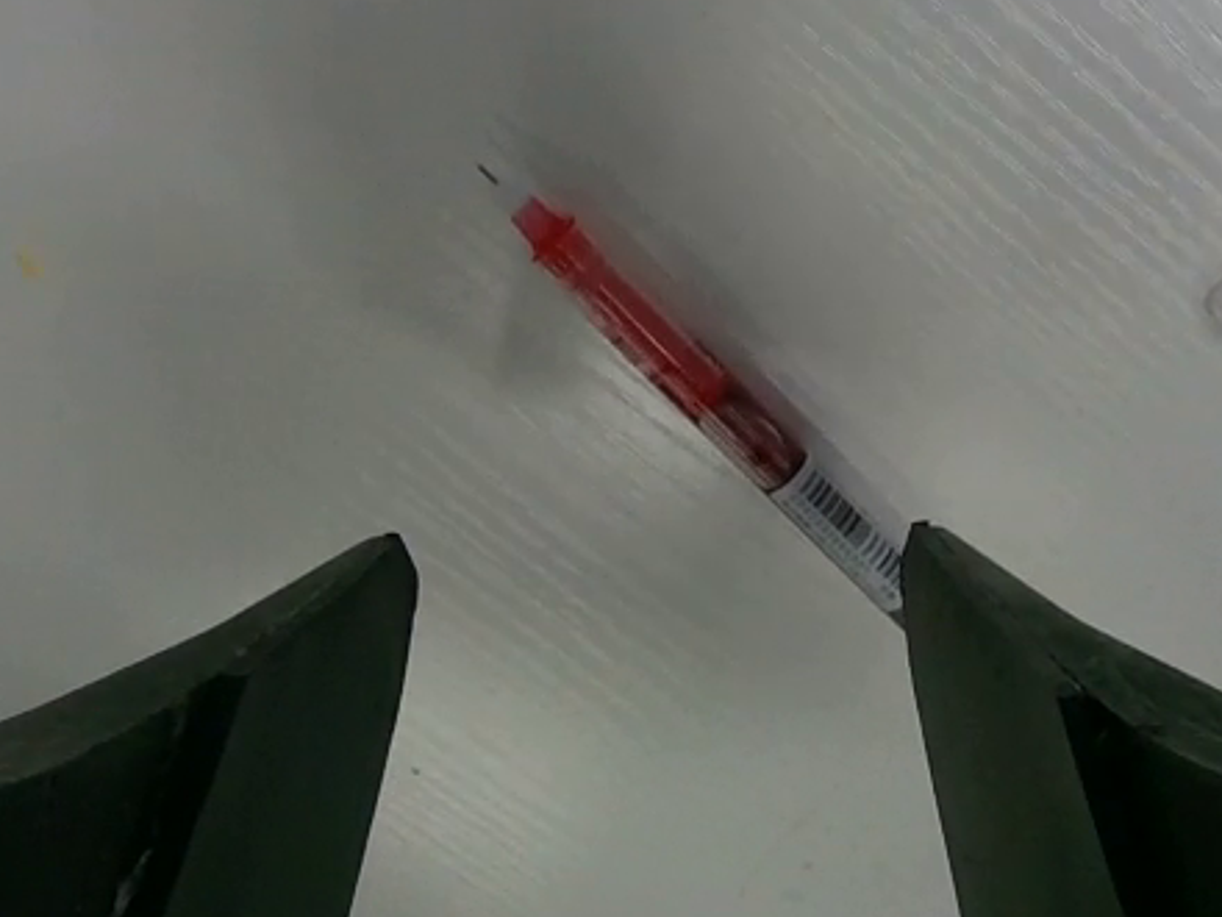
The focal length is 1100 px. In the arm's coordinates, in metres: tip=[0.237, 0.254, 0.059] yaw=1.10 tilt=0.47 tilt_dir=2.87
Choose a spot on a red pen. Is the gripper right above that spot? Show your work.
Red pen: pixel (673, 359)
Spot straight below the gripper: (680, 451)
Gap right in the picture ≈ 0.000 m
Gap up in the picture ≈ 0.019 m
Picture right, in the arm's axes = (cos(yaw), sin(yaw)) = (cos(1.10), sin(1.10)) = (0.454, 0.891)
Picture up, in the arm's axes = (-sin(yaw), cos(yaw)) = (-0.891, 0.454)
Move = gap right * picture right + gap up * picture up = 0.000 * (0.454, 0.891) + 0.019 * (-0.891, 0.454) = (-0.017, 0.009) m
Target = tip + move = (0.237, 0.254) + (-0.017, 0.009) = (0.220, 0.263) m
Distance to move = sqrt((-0.017)^2 + 0.009^2) = 0.019 m
Lined up (within 0.02 m)? 0.019 < 0.02, so yes
